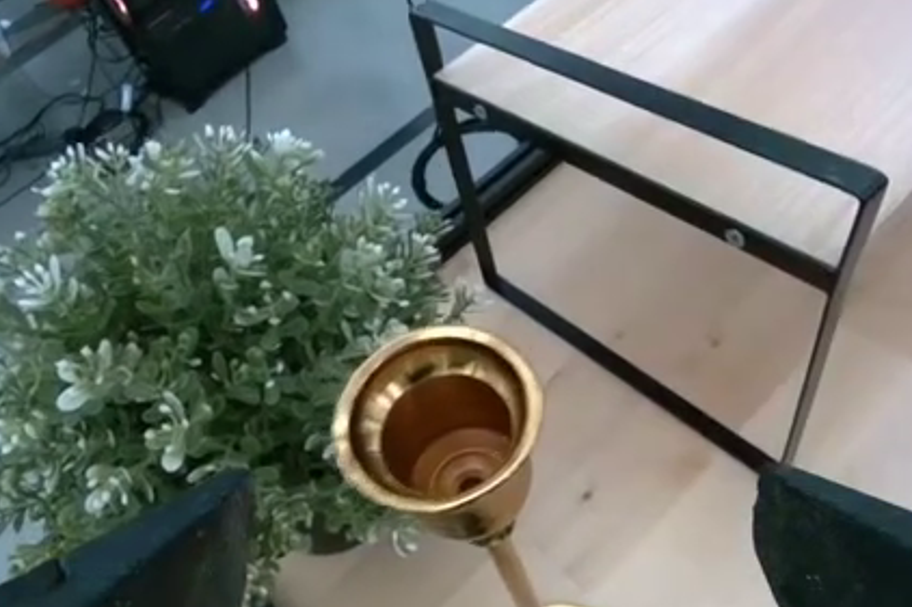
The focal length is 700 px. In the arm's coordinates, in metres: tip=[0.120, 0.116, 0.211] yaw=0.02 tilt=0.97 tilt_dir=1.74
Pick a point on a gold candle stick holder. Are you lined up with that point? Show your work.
Gold candle stick holder: at (437, 413)
Going straight down, the gripper lands at: (496, 487)
Gap right in the picture ≈ -0.010 m
Gap up in the picture ≈ 0.017 m
Picture right, in the arm's axes = (cos(yaw), sin(yaw)) = (cos(0.02), sin(0.02)) = (1.000, 0.020)
Picture up, in the arm's axes = (-sin(yaw), cos(yaw)) = (-0.020, 1.000)
Move = gap right · picture right + gap up · picture up = -0.010 · (1.000, 0.020) + 0.017 · (-0.020, 1.000) = (-0.010, 0.017) m
Goal = tip + move = (0.120, 0.116) + (-0.010, 0.017) = (0.110, 0.133) m
Distance to move = √((-0.010)² + 0.017²) = 0.01972 m
Lined up (within 0.02 m)? 0.01972 < 0.02, so yes
